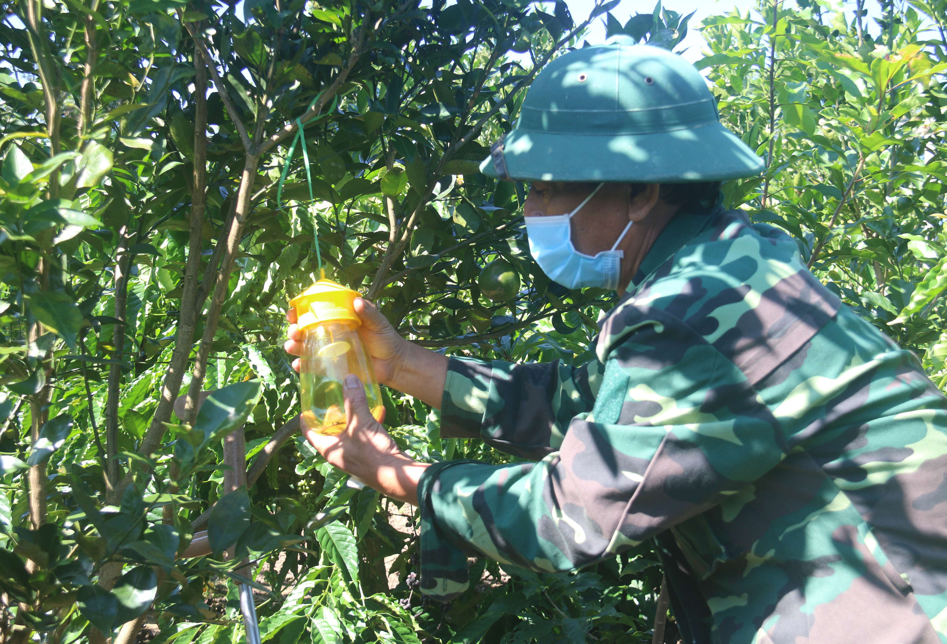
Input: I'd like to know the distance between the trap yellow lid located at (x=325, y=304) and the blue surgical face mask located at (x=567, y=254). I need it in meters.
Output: 0.27
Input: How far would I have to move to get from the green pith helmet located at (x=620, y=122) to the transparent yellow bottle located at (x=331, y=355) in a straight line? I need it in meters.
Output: 0.42
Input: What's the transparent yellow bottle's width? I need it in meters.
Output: 0.08
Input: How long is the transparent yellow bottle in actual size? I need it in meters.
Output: 0.18
